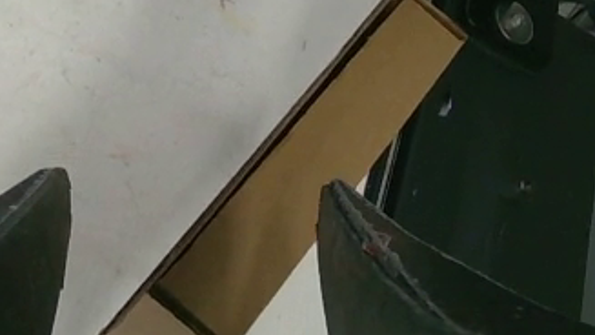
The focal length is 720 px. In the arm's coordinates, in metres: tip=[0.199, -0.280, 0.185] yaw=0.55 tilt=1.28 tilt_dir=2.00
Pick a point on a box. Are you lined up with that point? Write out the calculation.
Box: at (184, 321)
Where the gripper would land if it went straight down: (47, 287)
Offset right in the picture: about 0.009 m
Offset up in the picture: about -0.023 m
Picture right, in the arm's axes = (cos(yaw), sin(yaw)) = (cos(0.55), sin(0.55)) = (0.853, 0.523)
Picture up, in the arm's axes = (-sin(yaw), cos(yaw)) = (-0.523, 0.853)
Move = offset right * picture right + offset up * picture up = 0.009 * (0.853, 0.523) + (-0.023) * (-0.523, 0.853) = (0.020, -0.015) m
New position = tip + move = (0.199, -0.280) + (0.020, -0.015) = (0.219, -0.295) m
Distance to move = sqrt(0.020^2 + (-0.015)^2) = 0.025 m
Lined up (within 0.02 m)? 0.025 >= 0.02, so no
